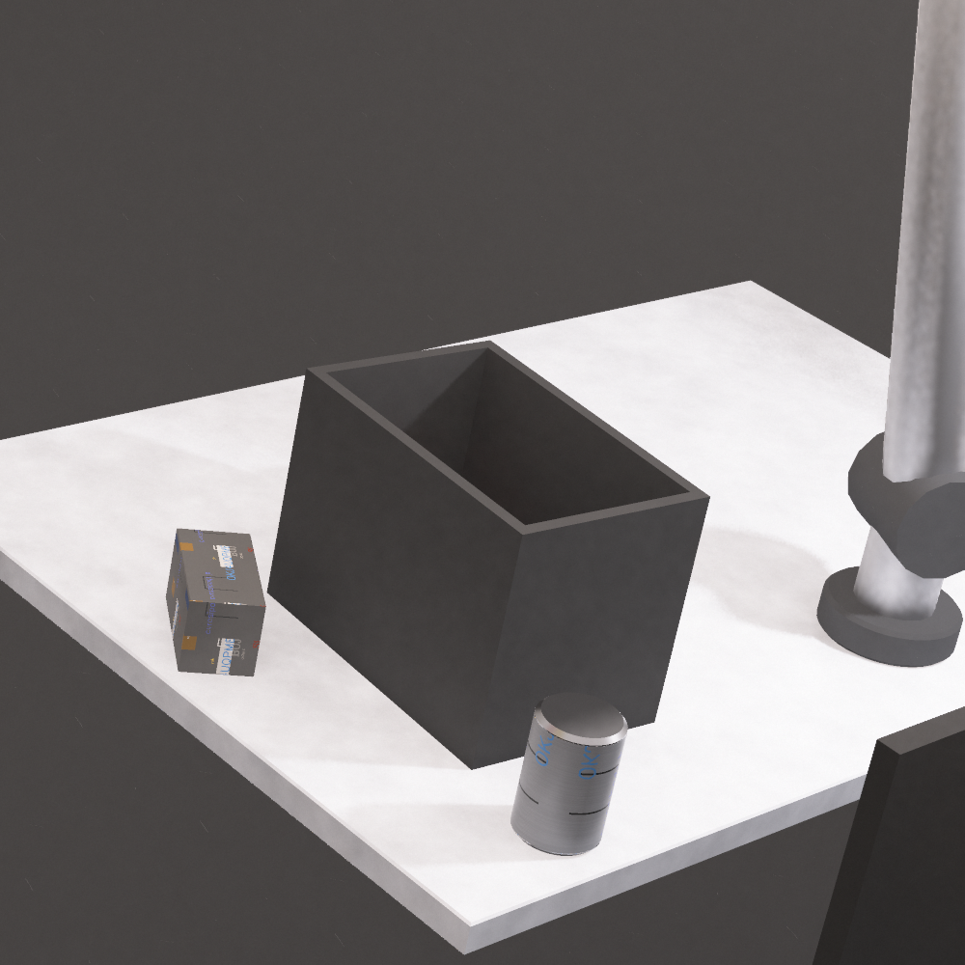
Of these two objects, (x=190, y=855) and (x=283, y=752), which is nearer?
(x=283, y=752)

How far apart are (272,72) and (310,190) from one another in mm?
576

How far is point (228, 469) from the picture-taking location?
9.517ft

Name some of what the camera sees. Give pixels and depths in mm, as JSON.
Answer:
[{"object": "can", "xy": [568, 773], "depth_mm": 2384}]

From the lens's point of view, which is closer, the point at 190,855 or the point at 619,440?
the point at 619,440

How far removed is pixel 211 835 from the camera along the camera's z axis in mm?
3605

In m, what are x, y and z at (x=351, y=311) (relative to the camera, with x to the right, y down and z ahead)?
(-0.212, -0.277, 5.006)

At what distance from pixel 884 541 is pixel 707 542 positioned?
0.221 m

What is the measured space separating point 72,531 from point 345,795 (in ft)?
1.451

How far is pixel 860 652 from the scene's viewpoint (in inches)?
110.23

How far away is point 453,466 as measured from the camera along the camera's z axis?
276.1 centimetres

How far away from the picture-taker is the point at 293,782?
2.447 metres

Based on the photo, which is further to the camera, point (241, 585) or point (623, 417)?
point (623, 417)

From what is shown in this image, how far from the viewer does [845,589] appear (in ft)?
9.320

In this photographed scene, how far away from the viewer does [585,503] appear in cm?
264.3

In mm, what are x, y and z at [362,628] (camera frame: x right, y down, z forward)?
(-101, 123, 2601)

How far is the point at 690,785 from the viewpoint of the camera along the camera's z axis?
2.553 meters

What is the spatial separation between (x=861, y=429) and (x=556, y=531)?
88.6cm
